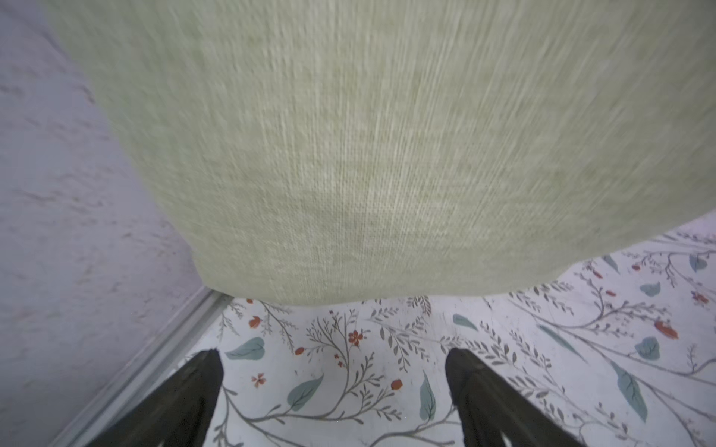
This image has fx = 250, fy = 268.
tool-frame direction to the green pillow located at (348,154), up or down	Up.
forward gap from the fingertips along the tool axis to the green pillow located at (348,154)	3.6 centimeters.
